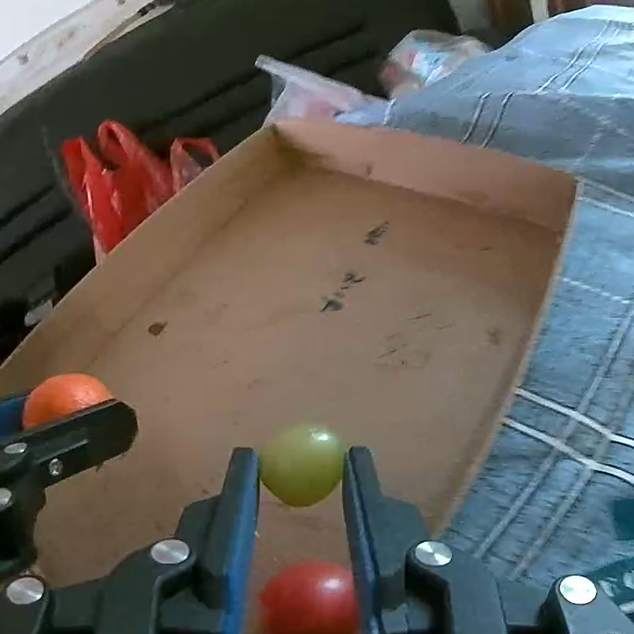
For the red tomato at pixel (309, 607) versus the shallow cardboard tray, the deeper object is the shallow cardboard tray.
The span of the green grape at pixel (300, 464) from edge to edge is 0.9 inches.
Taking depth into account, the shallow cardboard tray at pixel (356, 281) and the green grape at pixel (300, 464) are 5.4 inches apart.
